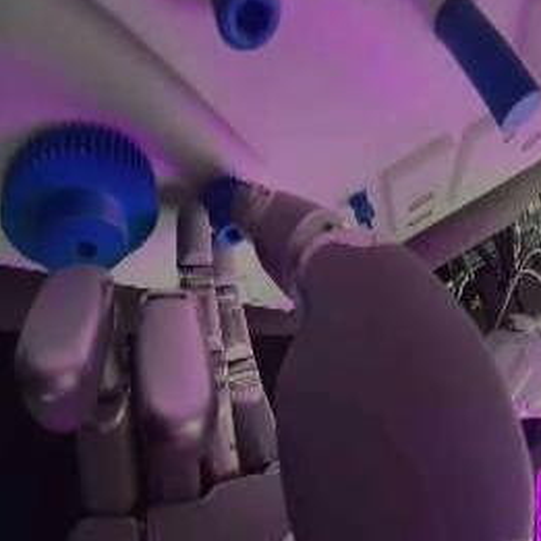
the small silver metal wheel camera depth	no small silver metal wheel in this image
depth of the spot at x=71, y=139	7.2 cm
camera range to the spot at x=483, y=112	14.0 cm
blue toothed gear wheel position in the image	x=77, y=191
